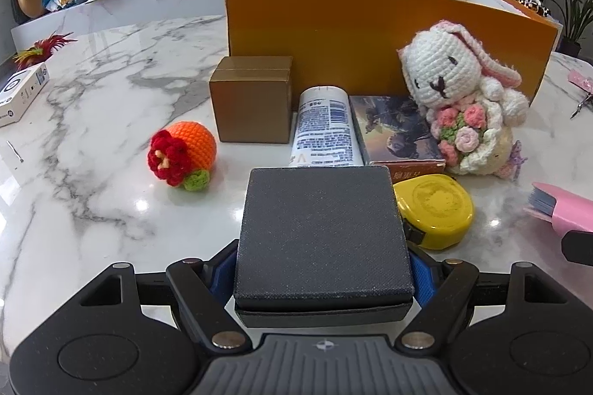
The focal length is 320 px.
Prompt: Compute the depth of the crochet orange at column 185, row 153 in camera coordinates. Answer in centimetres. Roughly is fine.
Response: I'd say 19 centimeters.

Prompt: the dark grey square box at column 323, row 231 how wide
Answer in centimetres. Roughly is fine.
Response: roughly 7 centimeters

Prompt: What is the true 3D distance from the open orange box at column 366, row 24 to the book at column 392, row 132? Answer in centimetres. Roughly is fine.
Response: Estimated: 9 centimeters.

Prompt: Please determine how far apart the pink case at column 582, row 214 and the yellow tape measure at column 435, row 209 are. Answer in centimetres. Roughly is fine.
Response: Looks like 10 centimeters.

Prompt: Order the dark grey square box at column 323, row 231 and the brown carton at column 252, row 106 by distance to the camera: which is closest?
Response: That would be the dark grey square box.

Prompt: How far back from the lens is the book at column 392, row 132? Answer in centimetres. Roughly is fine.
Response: The camera is 24 centimeters from the book at column 392, row 132.

